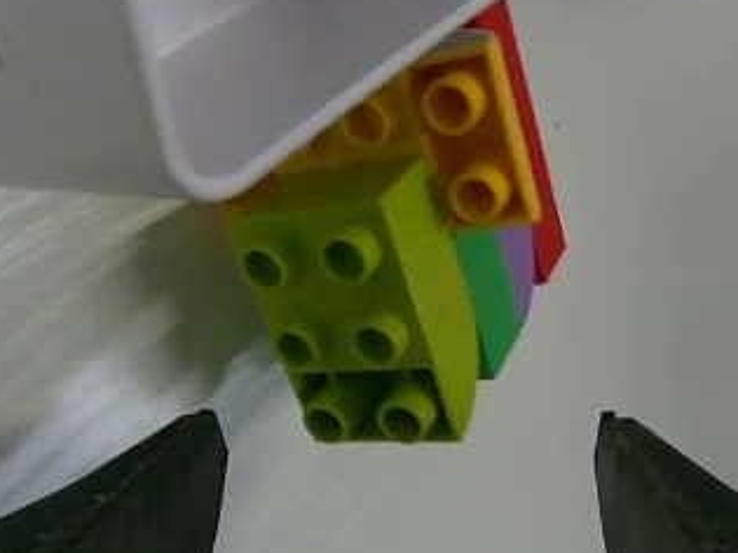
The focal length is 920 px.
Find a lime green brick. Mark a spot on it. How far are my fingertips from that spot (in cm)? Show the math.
Where the fingertips would meet: pixel (405, 439), depth ≈ 14.9 cm
Lime green brick: pixel (347, 254), depth ≈ 15.0 cm
Forward = object depth - fingertip depth = 15.0 - 14.9 = 0.1 cm
Right of the fingertips ≈ -0.9 cm
Down from the fingertips ≈ -3.0 cm
Distance = sqrt(forward^2 + right^2 + down^2) = sqrt(0.1^2 + (-0.9)^2 + (-3.0)^2) = 3.1 cm
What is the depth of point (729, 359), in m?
0.373
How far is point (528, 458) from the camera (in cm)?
26.7
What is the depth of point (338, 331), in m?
0.158
